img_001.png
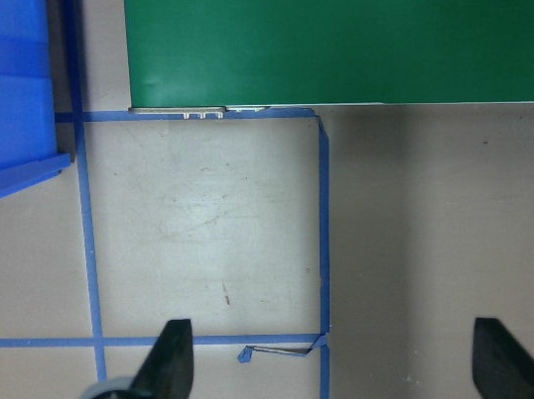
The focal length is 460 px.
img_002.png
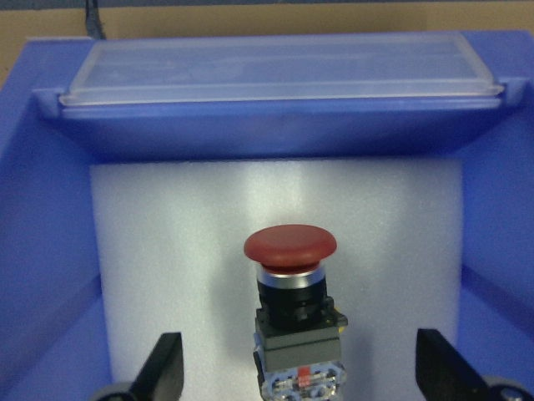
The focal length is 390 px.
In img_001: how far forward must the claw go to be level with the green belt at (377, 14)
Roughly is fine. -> 23cm.
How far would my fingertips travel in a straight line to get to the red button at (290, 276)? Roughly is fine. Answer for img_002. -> 3cm.
